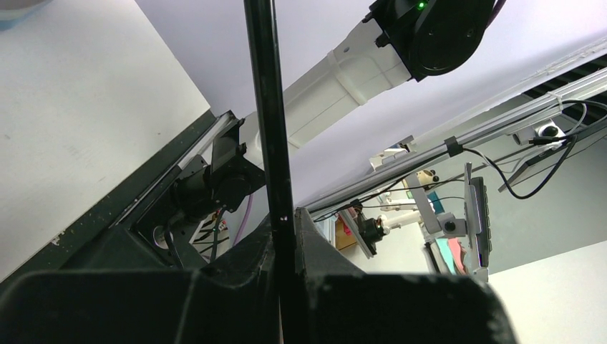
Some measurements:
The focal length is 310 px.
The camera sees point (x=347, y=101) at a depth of 31.8 cm.
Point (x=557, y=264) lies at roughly 223.9 cm from the camera.
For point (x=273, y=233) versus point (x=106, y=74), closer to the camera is point (x=273, y=233).
